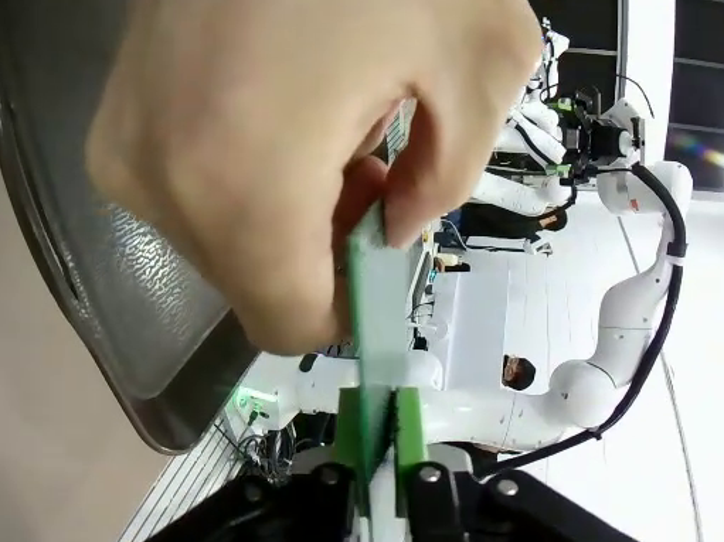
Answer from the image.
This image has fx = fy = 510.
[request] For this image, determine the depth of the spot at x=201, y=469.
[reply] About 891 mm.
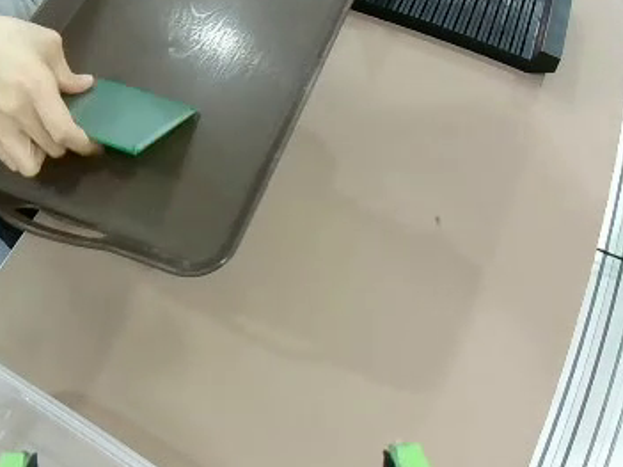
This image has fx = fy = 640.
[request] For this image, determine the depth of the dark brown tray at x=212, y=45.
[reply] About 538 mm.
